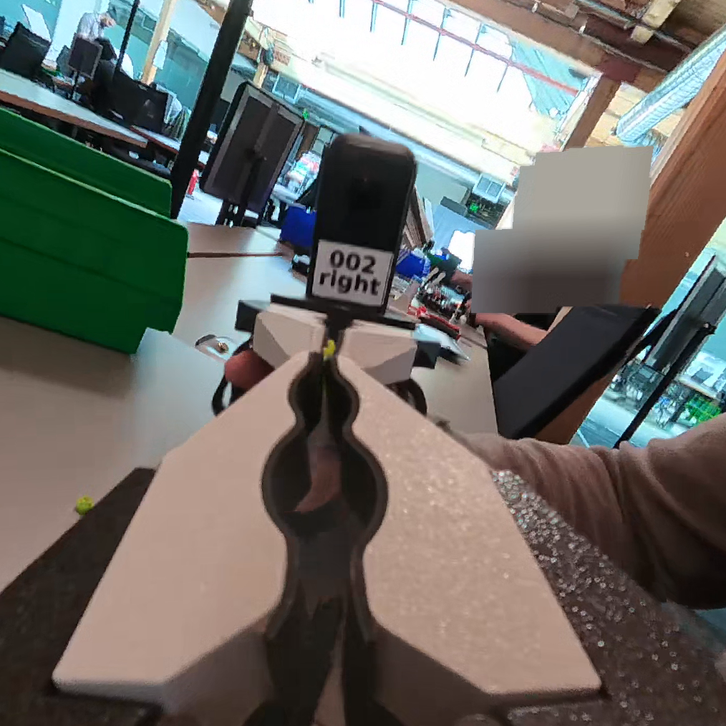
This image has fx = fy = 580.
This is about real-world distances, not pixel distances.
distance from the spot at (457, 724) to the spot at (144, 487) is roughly 0.06m
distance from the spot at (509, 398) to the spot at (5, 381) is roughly 0.90m
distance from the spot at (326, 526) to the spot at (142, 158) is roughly 4.56m
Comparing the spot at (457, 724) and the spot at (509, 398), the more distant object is the spot at (509, 398).
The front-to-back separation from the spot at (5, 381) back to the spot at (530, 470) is 0.07m.
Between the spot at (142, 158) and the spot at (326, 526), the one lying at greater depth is the spot at (142, 158).
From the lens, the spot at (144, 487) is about 0.09m away.
